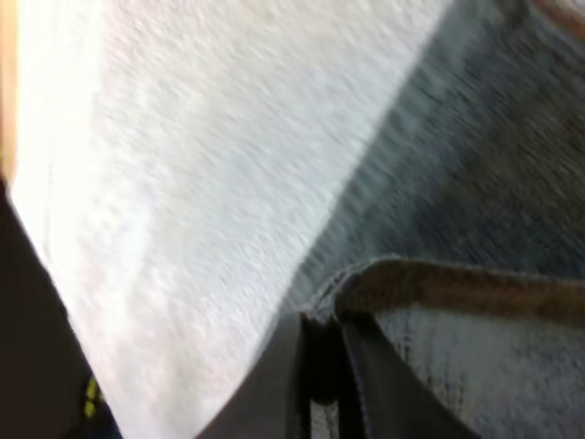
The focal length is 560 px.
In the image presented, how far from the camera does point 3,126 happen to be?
62.3 centimetres

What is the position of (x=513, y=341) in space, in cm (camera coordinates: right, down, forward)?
(7.2, 3.8, 18.9)

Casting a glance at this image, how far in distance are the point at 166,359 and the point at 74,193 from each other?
175 mm

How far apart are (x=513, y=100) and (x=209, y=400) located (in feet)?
1.052

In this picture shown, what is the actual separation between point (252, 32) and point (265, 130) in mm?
43

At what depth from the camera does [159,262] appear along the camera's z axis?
16.00 inches

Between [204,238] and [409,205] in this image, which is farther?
[204,238]

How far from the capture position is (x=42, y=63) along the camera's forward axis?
46.4cm

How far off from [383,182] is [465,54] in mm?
58

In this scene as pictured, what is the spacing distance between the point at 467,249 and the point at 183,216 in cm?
20.5

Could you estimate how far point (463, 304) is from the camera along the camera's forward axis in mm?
190

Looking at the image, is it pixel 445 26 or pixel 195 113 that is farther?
pixel 195 113

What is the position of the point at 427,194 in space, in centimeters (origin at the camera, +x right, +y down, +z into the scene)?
(4.6, -1.2, 20.0)

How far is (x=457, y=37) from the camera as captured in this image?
17.3 cm

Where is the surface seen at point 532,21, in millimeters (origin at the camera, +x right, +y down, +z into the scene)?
(64, -57, 155)

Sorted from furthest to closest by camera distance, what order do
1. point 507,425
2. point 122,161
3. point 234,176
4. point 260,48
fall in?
point 122,161
point 234,176
point 260,48
point 507,425

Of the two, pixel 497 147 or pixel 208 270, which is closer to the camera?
pixel 497 147

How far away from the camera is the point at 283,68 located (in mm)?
239

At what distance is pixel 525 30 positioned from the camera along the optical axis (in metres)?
0.157

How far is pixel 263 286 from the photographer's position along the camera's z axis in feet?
1.001

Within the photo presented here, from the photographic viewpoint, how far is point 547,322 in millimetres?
182

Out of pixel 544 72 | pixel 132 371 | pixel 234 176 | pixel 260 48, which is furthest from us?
pixel 132 371

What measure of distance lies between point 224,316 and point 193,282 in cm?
3.7
